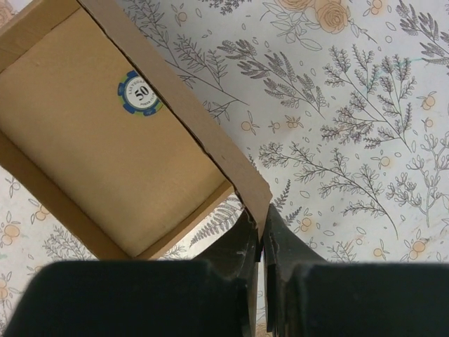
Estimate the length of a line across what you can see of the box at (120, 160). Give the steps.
Physical size ≈ 20.3 cm
Edge pixels: (5, 26), (184, 234)
Size in the image = √((184 - 5)² + (234 - 26)²) = 274 px
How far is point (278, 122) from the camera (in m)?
0.28
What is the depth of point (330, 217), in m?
0.29
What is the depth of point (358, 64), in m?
0.27
